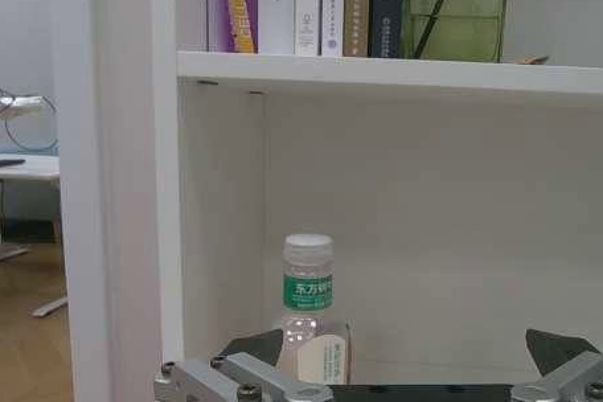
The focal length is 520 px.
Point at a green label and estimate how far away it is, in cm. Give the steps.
Position in the image: (307, 295)
Edge pixels: (283, 292), (332, 294)
Apparent span = √((332 − 283)² + (294 − 292)²) = 49 px
Physical span ≈ 4.0 cm
Depth = focal length × physical span / apparent span = 520 × 4.0 / 49 = 42.4 cm
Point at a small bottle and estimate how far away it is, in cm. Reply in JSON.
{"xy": [466, 31], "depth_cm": 46.9}
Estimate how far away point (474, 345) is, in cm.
65.3
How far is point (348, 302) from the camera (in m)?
0.651
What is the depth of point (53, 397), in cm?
189.5
